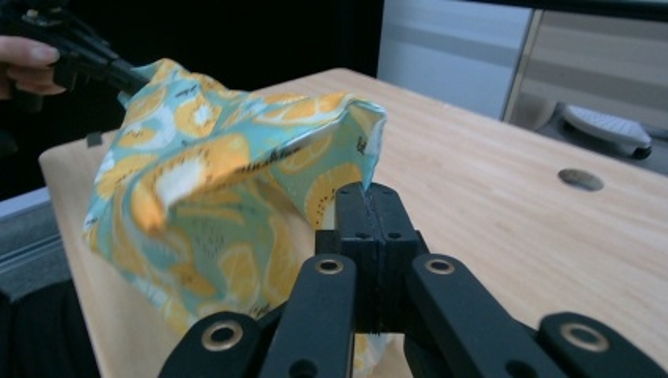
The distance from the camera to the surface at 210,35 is 118 centimeters.
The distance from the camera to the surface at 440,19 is 146 centimeters.
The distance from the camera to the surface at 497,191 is 40 centimeters.
